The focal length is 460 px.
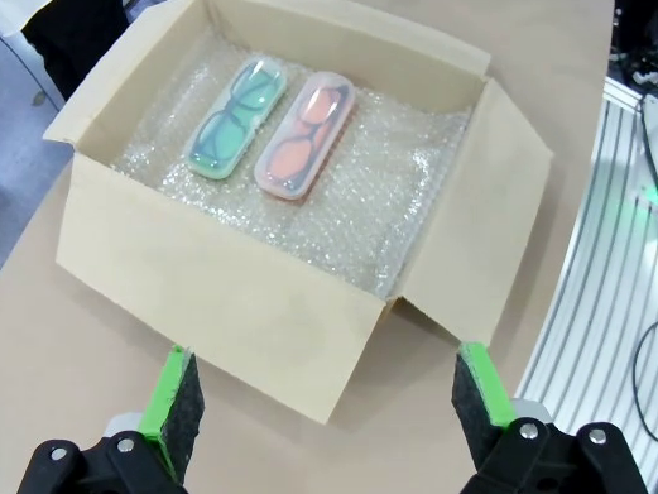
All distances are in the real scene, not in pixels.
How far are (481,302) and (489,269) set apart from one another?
0.03 metres

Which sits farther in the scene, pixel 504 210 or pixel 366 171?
pixel 366 171

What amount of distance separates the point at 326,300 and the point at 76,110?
35.6cm

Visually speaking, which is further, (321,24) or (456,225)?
(321,24)

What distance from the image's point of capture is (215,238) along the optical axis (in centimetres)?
38.3

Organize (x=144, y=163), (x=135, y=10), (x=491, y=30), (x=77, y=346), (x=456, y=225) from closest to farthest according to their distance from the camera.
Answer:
(x=456, y=225)
(x=77, y=346)
(x=144, y=163)
(x=491, y=30)
(x=135, y=10)

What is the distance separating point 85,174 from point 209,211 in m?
0.14

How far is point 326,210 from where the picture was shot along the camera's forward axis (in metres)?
0.48

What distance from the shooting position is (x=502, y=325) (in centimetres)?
44.9

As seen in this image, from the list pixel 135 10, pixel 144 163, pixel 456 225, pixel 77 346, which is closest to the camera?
pixel 456 225

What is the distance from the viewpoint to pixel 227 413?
42.5cm

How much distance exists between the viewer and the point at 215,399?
42.9 cm

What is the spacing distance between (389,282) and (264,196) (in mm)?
162

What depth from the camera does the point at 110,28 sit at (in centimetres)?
96.6

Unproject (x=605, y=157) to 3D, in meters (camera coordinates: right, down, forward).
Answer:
(0.477, -0.149, 0.680)

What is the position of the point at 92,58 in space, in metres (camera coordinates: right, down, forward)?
(-0.607, -0.484, 1.003)

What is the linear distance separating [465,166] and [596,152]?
17.94 inches

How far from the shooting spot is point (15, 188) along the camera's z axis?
1.56 meters

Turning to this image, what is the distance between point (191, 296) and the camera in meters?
0.40

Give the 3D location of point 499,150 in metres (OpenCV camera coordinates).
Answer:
(0.166, -0.092, 0.417)

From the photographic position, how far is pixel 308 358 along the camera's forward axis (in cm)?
38.1

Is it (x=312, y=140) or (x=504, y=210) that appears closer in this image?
(x=504, y=210)

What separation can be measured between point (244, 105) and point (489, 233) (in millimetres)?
301
